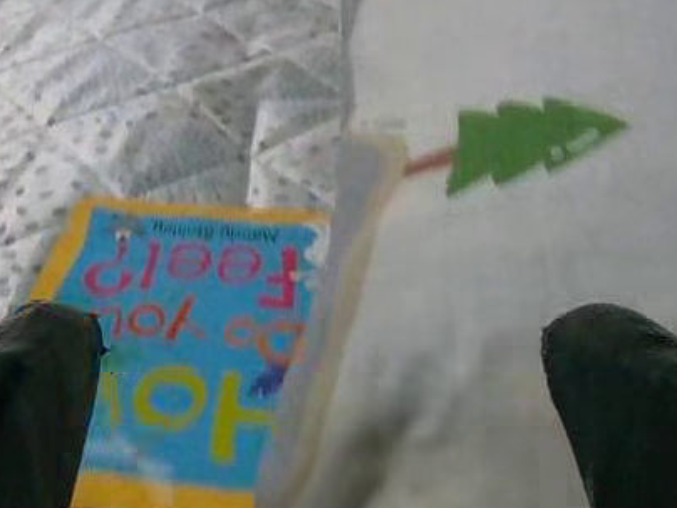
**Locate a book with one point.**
(188, 376)

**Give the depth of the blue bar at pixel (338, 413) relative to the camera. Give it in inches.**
not in view

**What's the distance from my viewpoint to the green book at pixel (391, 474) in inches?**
no green book in view

